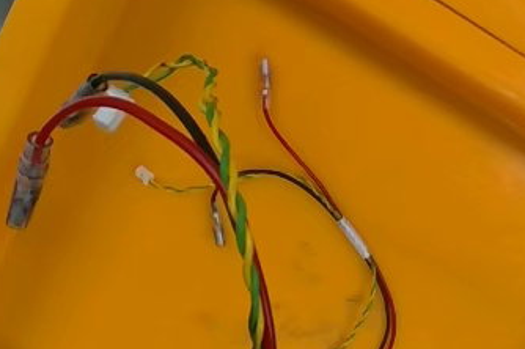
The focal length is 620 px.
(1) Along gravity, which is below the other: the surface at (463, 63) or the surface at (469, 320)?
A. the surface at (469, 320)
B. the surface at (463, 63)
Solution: A. the surface at (469, 320)
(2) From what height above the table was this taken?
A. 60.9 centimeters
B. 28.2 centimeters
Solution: B. 28.2 centimeters
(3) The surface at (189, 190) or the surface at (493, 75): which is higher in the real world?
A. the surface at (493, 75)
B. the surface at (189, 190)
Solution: A. the surface at (493, 75)
